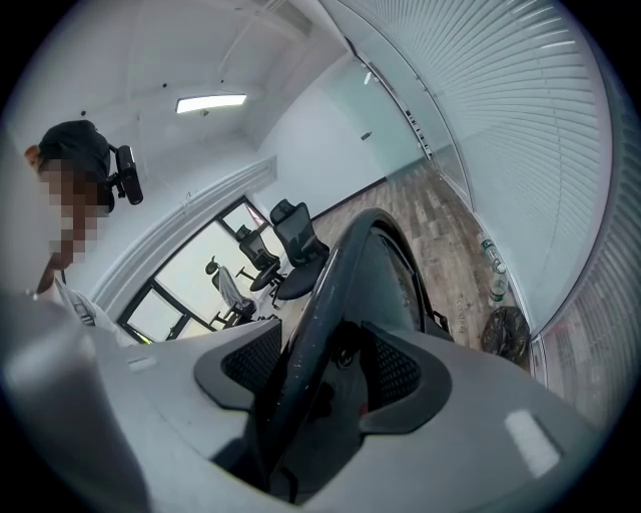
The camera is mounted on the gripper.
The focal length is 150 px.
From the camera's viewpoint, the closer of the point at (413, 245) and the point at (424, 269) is the point at (424, 269).
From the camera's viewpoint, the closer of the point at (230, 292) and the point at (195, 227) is the point at (230, 292).
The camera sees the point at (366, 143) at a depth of 2.3 metres.
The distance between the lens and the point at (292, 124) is 2.5 metres.
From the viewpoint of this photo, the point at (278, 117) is 2.4 metres away.
